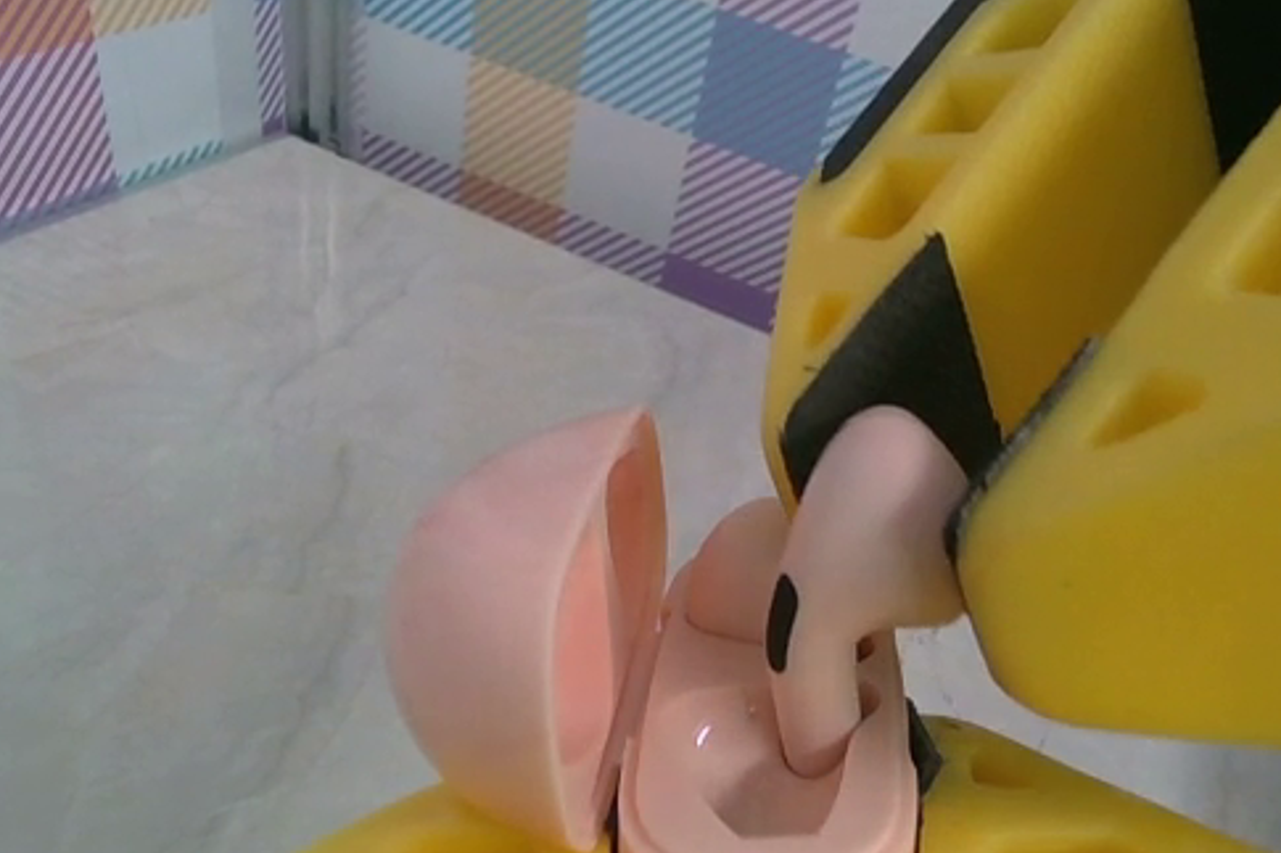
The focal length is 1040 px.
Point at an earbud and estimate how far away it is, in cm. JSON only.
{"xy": [867, 569], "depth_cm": 7.0}
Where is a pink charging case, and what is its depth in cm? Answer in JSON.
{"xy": [550, 674], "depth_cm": 6.5}
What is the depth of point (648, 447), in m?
0.083
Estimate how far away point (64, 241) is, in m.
0.569
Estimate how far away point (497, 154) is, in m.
0.767
